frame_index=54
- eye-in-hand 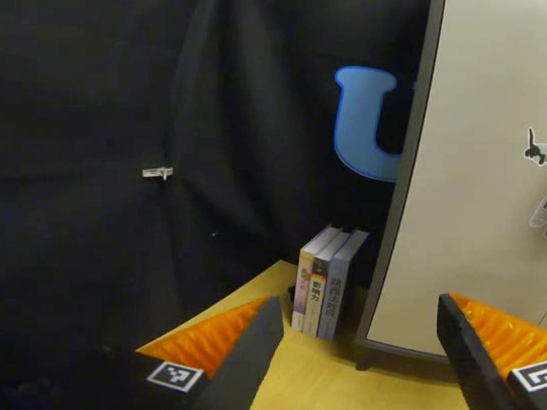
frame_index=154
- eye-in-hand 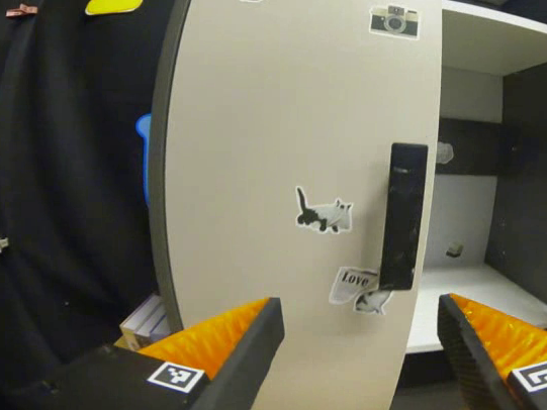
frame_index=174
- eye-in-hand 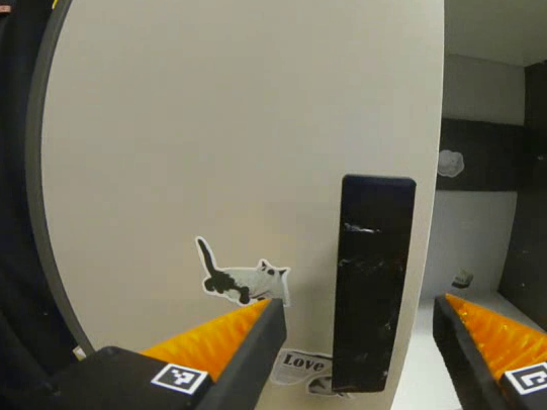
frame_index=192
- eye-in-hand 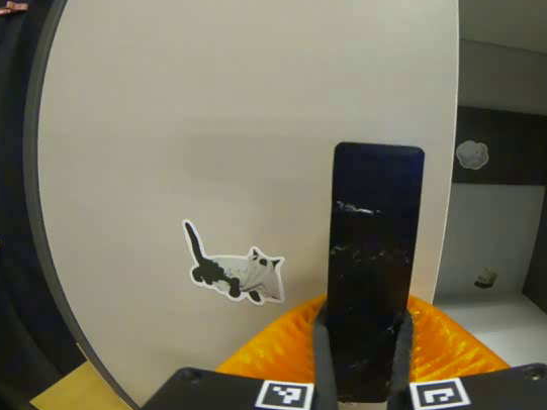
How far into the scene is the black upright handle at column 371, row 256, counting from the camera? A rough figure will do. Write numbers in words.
eleven centimetres

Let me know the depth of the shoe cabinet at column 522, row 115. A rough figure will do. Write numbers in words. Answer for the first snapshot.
twenty-eight centimetres

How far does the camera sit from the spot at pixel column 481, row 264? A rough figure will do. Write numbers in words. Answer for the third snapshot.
forty-three centimetres

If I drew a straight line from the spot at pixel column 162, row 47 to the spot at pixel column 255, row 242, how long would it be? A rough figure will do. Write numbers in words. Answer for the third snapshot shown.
fourteen centimetres

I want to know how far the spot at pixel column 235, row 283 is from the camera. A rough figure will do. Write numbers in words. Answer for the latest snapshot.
seventeen centimetres

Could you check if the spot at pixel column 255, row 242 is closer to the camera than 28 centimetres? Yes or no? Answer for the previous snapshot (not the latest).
yes

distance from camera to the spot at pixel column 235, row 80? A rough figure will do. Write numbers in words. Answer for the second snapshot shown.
twenty-eight centimetres

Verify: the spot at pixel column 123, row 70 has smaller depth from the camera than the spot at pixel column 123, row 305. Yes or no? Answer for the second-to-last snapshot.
yes

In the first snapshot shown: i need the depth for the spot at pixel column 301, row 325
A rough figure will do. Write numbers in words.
seventy-four centimetres

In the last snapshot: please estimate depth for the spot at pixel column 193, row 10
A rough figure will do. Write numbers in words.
fourteen centimetres

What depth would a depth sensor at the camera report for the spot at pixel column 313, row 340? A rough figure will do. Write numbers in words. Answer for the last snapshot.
eleven centimetres

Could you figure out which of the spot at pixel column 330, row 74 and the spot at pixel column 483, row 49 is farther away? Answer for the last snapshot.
the spot at pixel column 483, row 49

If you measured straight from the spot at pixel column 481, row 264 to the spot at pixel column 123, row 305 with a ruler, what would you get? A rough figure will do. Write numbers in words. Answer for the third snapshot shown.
forty-nine centimetres

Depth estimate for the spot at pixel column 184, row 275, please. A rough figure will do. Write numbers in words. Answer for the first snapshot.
one hundred fifteen centimetres

